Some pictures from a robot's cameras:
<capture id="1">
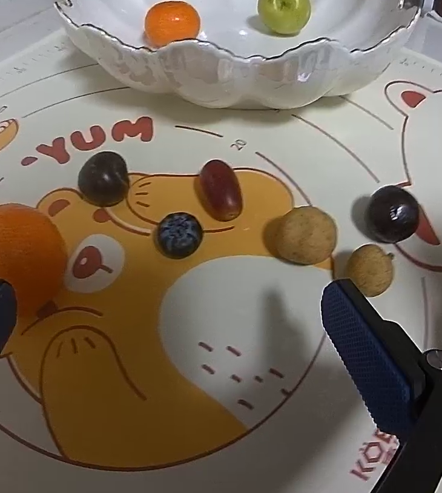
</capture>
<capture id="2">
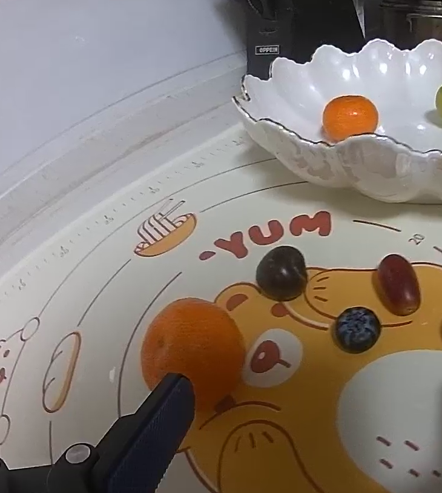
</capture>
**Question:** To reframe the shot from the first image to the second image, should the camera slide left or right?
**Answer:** Left.

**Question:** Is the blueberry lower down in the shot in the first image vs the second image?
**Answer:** No.

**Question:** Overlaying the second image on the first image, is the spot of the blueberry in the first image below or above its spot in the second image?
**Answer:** Above.

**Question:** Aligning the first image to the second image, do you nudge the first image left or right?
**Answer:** Right.

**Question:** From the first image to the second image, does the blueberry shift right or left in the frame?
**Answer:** Right.

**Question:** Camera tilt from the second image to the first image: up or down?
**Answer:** Down.

